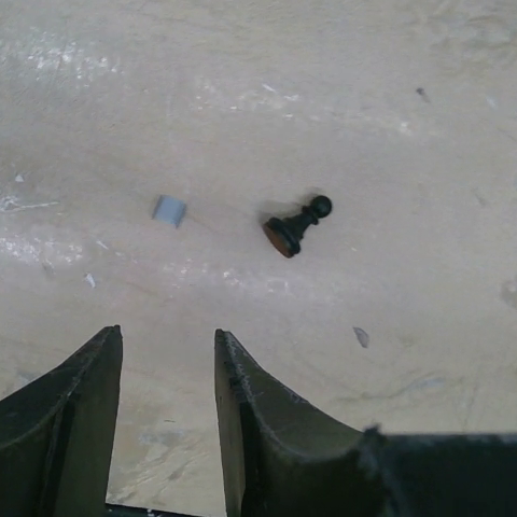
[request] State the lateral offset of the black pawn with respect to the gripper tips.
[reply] Right by 0.050 m.
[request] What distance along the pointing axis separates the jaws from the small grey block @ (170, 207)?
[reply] 0.086 m.
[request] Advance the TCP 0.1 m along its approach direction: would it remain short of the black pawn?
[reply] Nope.
